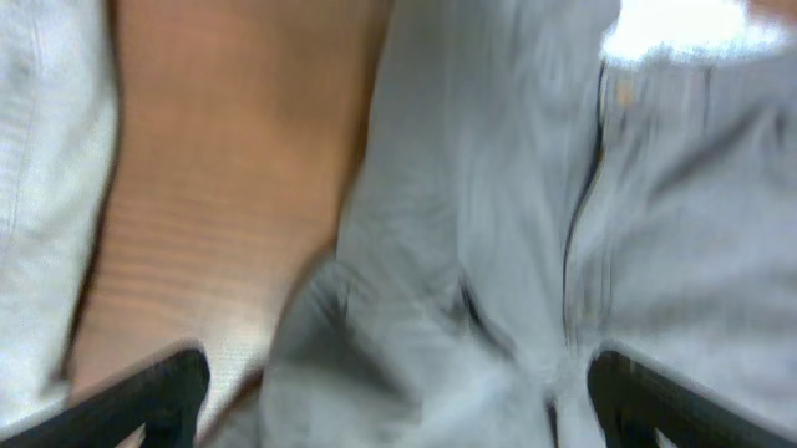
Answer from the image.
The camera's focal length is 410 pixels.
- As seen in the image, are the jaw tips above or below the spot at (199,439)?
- Above
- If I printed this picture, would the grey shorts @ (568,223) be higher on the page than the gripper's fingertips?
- Yes
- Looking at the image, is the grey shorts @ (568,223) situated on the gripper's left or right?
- Right
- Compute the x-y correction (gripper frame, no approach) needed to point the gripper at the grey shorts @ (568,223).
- 12.9 cm to the right / 6.4 cm down
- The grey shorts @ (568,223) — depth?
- ~31.1 cm
